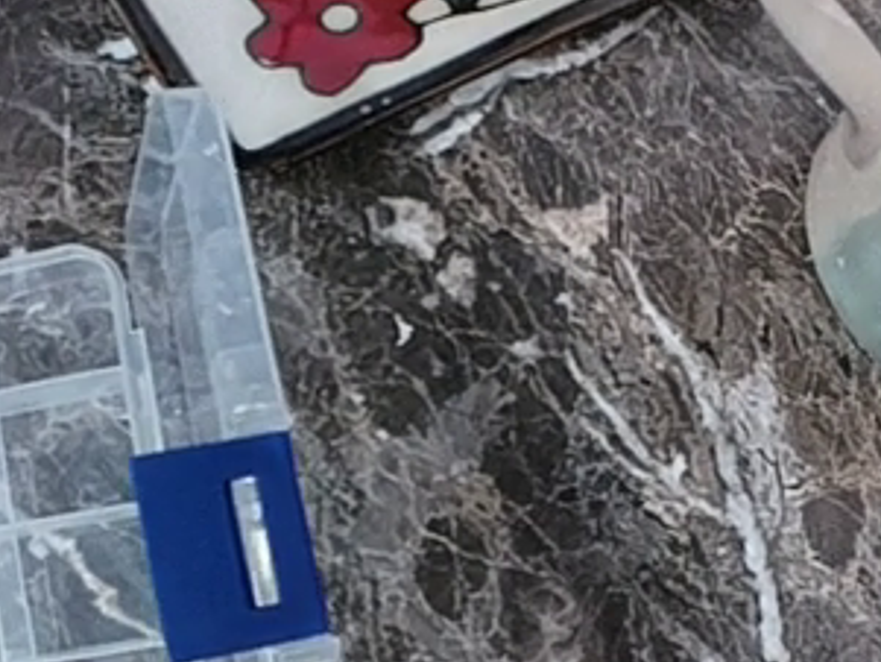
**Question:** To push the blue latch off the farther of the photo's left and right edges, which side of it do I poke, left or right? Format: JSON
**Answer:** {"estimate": "left"}

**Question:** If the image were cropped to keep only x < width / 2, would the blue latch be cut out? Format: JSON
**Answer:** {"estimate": "no"}

